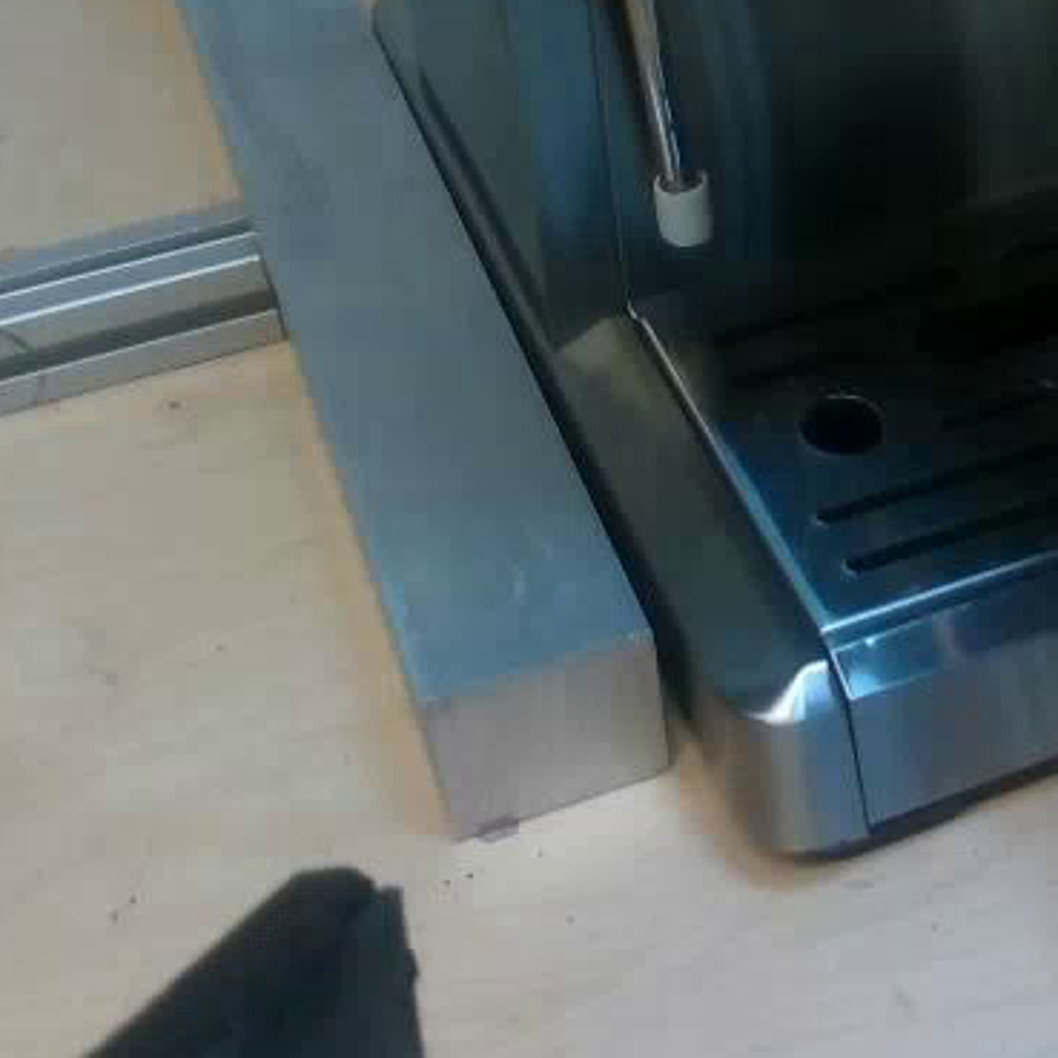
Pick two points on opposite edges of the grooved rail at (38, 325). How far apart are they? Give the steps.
Physical span ≈ 4.2 cm
Edge pixels: (20, 254), (58, 398)
Apparent span = √((58 − 20)² + (398 − 254)²) = 149 px
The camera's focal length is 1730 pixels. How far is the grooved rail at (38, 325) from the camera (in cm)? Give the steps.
Distance from the camera = focal length × physical span ÷ apparent span = 1730 × 4.2 ÷ 149 = 48.8 cm
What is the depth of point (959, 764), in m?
0.372
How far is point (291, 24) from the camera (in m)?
0.530
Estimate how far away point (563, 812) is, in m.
0.395
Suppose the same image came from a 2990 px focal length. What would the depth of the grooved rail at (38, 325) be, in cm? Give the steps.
Distance from the camera = focal length × physical span ÷ apparent span = 2990 × 4.2 ÷ 149 = 84.3 cm
